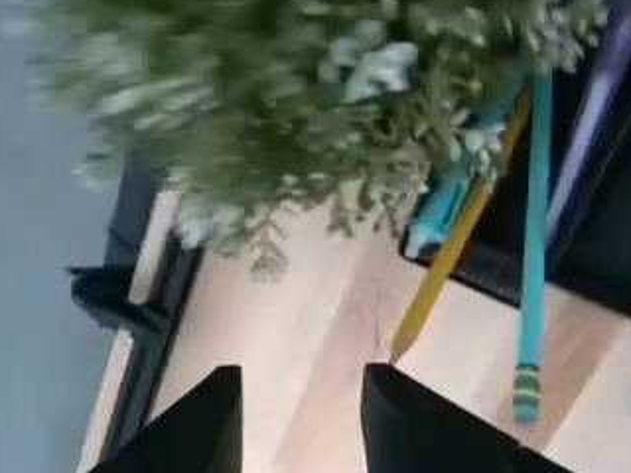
### how far to the teal pen at (535, 261) from the fingertips
(Unit: millimetres) Format: JSON
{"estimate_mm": 142}

